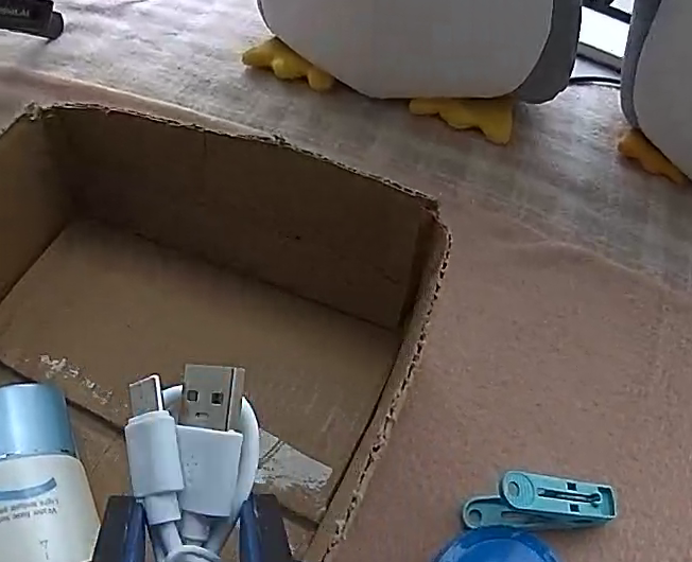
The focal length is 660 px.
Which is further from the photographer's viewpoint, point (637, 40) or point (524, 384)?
point (637, 40)

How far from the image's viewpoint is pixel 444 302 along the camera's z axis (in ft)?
0.87

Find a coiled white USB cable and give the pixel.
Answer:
[188, 490]

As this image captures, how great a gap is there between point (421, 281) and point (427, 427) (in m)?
0.05

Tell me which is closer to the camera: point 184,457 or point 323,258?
point 184,457

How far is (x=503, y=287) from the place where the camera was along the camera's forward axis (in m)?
0.27

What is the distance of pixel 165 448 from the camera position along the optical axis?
11.1 cm

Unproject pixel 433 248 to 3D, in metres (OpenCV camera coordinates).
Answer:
(0.028, -0.010, 0.207)

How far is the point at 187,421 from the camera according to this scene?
119 millimetres

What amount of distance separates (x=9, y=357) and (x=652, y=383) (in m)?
0.26

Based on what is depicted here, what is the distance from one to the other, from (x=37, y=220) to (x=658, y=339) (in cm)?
27.1

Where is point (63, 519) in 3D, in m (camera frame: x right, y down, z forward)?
(-0.080, 0.069, 0.167)

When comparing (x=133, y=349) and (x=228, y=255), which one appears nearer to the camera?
(x=133, y=349)

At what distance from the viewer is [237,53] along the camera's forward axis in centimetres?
37.4

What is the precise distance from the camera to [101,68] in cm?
36.1

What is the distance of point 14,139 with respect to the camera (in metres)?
0.22

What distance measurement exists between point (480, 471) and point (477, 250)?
10.1 cm

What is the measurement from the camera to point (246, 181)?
0.23 metres
